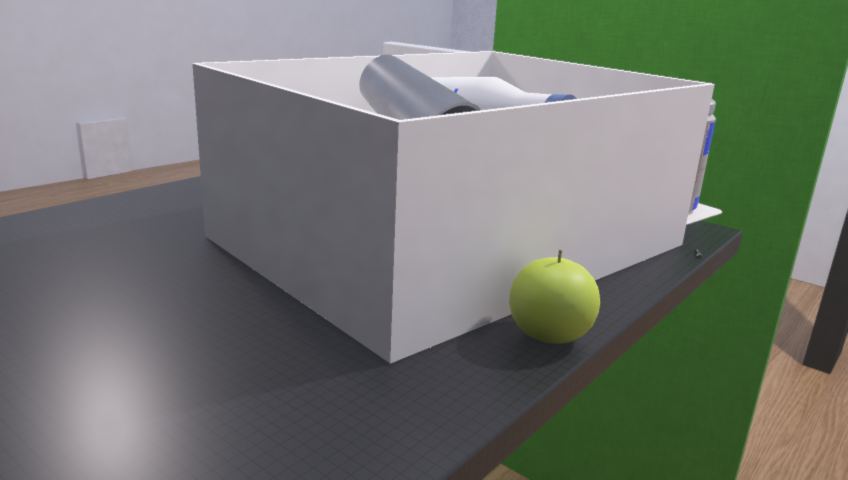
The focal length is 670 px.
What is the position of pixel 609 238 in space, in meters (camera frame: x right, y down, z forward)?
(0.170, -0.001, 0.617)

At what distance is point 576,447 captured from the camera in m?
1.447

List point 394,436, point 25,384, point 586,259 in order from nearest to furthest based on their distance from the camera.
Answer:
point 394,436 < point 25,384 < point 586,259

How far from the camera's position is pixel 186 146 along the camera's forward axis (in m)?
3.939

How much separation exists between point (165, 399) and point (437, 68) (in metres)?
0.526

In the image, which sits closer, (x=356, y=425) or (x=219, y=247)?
(x=356, y=425)

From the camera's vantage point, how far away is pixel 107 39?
345.4 centimetres

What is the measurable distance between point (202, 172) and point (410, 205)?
0.299 metres

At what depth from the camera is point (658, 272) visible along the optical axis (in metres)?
0.651

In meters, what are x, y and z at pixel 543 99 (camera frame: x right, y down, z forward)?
(0.105, -0.123, 0.588)

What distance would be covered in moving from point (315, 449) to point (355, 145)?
0.195 metres

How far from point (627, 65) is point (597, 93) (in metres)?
0.462

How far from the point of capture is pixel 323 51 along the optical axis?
446.0 centimetres

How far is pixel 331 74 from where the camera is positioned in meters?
0.714

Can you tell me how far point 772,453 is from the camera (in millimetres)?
1690

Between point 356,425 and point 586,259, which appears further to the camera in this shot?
point 586,259

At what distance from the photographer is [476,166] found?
0.468 metres

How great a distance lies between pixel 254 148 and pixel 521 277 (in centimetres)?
24.5

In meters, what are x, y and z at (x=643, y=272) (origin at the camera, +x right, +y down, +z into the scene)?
(0.212, 0.031, 0.649)

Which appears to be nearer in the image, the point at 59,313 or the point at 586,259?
the point at 59,313

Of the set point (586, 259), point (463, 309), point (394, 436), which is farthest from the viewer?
point (586, 259)

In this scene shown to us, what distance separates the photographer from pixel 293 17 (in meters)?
4.219

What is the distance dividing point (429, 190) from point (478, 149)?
0.049 metres
